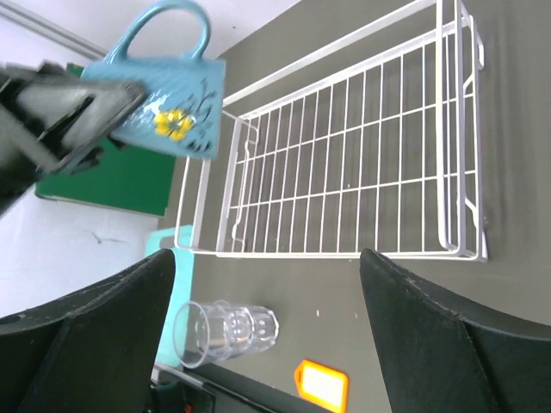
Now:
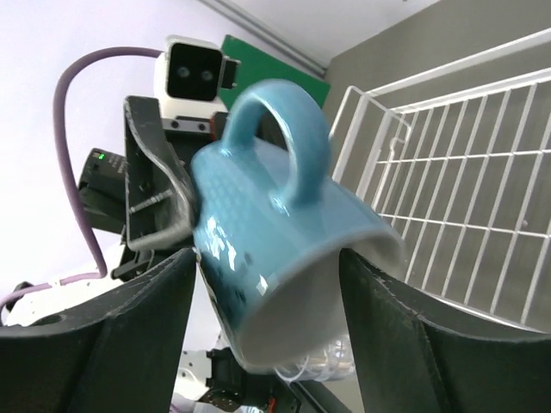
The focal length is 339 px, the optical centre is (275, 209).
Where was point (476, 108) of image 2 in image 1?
[300, 107]
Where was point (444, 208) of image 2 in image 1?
[293, 187]
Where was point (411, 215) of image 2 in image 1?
[271, 199]
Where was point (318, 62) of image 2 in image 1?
hidden
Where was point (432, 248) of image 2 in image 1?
[291, 220]
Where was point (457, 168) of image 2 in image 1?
[296, 154]
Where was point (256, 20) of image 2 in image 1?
[98, 47]
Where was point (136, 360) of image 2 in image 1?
on the gripper
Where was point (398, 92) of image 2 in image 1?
[242, 102]
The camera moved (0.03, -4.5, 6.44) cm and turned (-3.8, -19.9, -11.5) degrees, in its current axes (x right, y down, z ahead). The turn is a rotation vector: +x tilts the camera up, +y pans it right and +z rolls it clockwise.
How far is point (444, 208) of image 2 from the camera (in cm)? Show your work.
Match in image 1: (293, 187)
Lens distortion: small
Corrected for the turn = (293, 187) rotated by (3.8, 19.9, 11.5) degrees = (425, 178)
Disparity in y = 178 - 208 = -30 px
Pixels from centre = 178 - 209 = -31 px
Depth = (focal length · move down - pixels from centre · move ahead) / disparity = (339 · (-4.5) - (-31) · 6.44) / (-30) = (-1525.5 - (-199.64)) / (-30) = -1325.86 / (-30) = 44.2 cm
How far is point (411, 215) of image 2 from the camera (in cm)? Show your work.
Match in image 1: (271, 199)
Lens distortion: small
Corrected for the turn = (271, 199) rotated by (3.8, 19.9, 11.5) degrees = (397, 187)
Disparity in y = 187 - 215 = -28 px
Pixels from centre = 187 - 209 = -22 px
Depth = (focal length · move down - pixels from centre · move ahead) / disparity = (339 · (-4.5) - (-22) · 6.44) / (-28) = (-1525.5 - (-141.68)) / (-28) = -1383.82 / (-28) = 49.4 cm
